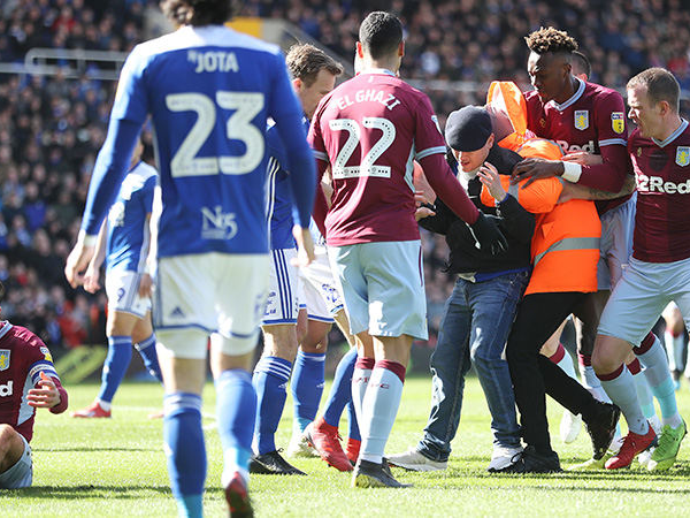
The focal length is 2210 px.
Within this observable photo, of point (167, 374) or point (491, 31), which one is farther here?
point (491, 31)

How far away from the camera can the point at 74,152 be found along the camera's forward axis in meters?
42.1

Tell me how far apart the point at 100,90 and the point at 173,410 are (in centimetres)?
3785

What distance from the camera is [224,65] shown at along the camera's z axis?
853cm

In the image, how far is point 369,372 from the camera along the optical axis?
38.9 feet

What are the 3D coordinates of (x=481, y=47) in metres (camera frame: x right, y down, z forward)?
(3.55, -5.50, 57.66)

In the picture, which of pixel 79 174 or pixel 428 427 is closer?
pixel 428 427

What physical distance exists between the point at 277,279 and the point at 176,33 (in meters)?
4.70

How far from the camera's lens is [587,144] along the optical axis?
44.5 feet

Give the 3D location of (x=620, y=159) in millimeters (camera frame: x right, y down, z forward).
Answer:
(1649, -596, 13234)

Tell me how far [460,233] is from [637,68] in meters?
46.7

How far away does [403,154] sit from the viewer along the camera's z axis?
37.0ft

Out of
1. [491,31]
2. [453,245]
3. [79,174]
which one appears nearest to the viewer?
[453,245]

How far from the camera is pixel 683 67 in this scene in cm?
5991

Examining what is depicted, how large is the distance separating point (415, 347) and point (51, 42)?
11985mm

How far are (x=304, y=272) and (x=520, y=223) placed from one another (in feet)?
8.38

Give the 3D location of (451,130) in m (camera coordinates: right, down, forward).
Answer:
(0.60, -0.73, 12.51)

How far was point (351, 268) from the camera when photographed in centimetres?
1146

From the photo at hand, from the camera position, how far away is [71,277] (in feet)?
28.0

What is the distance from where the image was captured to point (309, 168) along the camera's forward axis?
30.0ft

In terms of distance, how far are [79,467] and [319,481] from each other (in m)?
2.28

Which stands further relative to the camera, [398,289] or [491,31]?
[491,31]

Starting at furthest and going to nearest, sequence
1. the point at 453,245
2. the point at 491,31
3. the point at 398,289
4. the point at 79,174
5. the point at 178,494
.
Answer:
the point at 491,31
the point at 79,174
the point at 453,245
the point at 398,289
the point at 178,494
